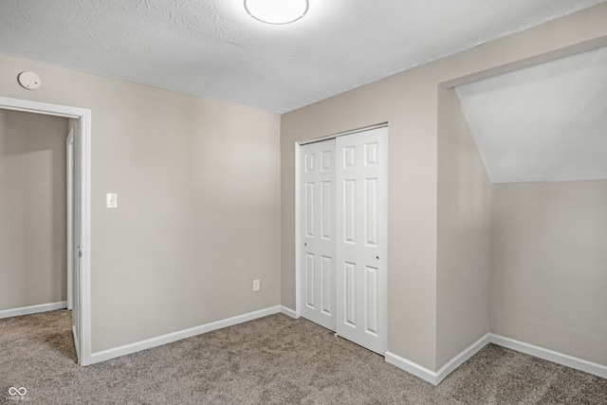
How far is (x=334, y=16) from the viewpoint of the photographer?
1.82 metres

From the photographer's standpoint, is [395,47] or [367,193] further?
[367,193]

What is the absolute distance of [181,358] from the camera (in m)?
2.78

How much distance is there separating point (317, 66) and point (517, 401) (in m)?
2.75

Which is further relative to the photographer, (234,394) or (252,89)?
(252,89)

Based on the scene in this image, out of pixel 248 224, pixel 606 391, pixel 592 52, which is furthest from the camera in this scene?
pixel 248 224

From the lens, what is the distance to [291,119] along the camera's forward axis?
3742 millimetres

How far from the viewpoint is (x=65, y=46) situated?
2203mm

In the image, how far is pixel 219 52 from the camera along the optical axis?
2.28 m

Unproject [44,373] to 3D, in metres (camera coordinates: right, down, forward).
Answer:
(-1.99, 1.31, 2.52)

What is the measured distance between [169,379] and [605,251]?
3.47 m

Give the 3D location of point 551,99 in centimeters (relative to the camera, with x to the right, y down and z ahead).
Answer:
(169, -70, 223)

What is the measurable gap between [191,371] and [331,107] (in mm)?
2628

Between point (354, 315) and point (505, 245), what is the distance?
154 cm

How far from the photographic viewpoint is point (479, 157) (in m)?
2.92

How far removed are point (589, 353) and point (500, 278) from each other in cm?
79

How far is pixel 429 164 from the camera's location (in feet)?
8.03

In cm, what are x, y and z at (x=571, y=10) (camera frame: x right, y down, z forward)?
(144, -103, 176)

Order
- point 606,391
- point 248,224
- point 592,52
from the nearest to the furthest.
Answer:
point 592,52, point 606,391, point 248,224

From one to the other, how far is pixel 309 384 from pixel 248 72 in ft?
8.00

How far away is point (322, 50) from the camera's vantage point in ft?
7.35

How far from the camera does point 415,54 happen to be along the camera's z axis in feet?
7.56

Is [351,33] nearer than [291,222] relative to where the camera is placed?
Yes
